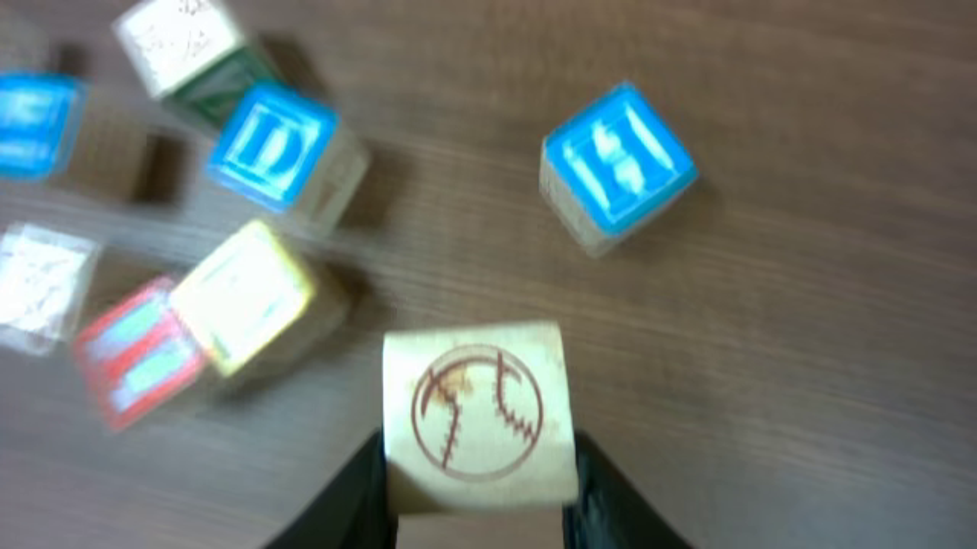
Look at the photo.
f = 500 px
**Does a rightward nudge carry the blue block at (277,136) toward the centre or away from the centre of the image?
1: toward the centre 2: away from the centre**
1

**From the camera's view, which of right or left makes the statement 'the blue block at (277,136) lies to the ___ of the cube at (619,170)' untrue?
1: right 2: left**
1

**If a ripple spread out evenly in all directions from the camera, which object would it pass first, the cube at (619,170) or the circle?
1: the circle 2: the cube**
1

